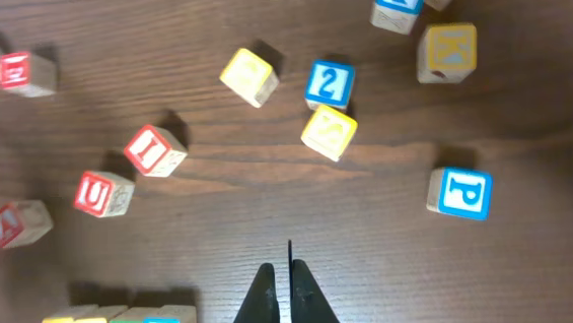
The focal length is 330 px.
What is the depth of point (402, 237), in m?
0.246
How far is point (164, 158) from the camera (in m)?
0.256
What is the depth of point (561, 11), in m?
0.236
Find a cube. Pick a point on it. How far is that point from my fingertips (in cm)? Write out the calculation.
Where the fingertips would meet: at (273, 290), depth ≈ 9.5 cm
Cube: at (458, 196), depth ≈ 21.3 cm
Forward = object depth - fingertip depth = 21.3 - 9.5 = 11.8 cm
Right of the fingertips ≈ 12.0 cm
Down from the fingertips ≈ -1.7 cm
Distance = √(forward² + right² + down²) = √(11.8² + 12.0² + (-1.7)²) = 16.9 cm
